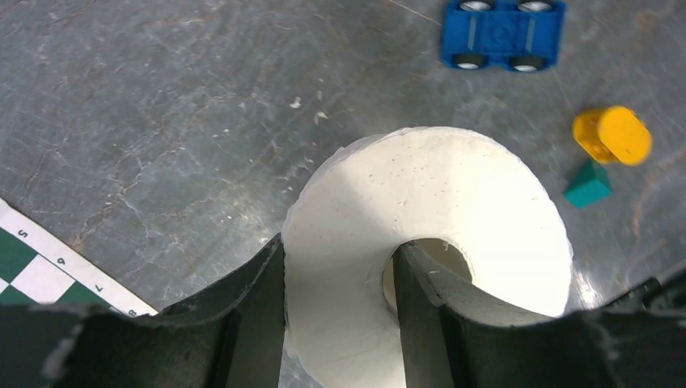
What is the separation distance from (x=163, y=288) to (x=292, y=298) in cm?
25.2

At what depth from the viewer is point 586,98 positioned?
1.148 ft

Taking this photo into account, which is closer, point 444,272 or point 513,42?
point 444,272

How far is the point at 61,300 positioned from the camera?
308 millimetres

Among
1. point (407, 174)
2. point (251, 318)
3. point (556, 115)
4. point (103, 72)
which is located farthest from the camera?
point (556, 115)

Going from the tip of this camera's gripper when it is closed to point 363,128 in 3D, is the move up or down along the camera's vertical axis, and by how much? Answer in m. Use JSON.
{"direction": "up", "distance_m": 0.080}

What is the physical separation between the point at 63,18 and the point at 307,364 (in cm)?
32.6

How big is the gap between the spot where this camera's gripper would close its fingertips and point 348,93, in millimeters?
200

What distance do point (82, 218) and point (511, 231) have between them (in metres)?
0.339

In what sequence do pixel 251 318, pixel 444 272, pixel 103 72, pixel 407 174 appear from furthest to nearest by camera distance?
1. pixel 103 72
2. pixel 407 174
3. pixel 444 272
4. pixel 251 318

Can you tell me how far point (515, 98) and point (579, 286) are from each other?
8.73 inches

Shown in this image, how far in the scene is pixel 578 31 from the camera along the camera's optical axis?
33.8 centimetres

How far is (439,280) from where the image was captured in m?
0.092

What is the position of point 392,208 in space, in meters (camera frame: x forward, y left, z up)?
(0.123, -0.015, -0.005)

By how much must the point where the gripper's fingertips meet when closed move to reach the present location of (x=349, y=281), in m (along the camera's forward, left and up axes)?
(-0.023, -0.002, -0.013)

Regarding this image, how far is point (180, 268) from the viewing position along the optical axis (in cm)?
32.0

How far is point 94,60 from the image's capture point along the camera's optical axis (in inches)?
11.13

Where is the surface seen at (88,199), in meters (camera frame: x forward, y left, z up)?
(0.299, 0.224, -0.003)

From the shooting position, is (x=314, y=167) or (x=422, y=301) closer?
(x=422, y=301)

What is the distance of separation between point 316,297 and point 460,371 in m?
0.071

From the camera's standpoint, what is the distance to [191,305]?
7.5cm

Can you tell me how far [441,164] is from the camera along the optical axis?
12.1cm

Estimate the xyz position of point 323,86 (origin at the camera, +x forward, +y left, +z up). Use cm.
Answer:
(31.2, 2.3, 9.8)

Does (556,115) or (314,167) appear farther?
(556,115)

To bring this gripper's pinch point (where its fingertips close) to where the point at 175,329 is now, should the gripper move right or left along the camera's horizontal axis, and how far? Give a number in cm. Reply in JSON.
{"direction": "left", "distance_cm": 1.9}

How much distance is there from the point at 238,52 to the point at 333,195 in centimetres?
23.3

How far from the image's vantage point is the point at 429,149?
0.393ft
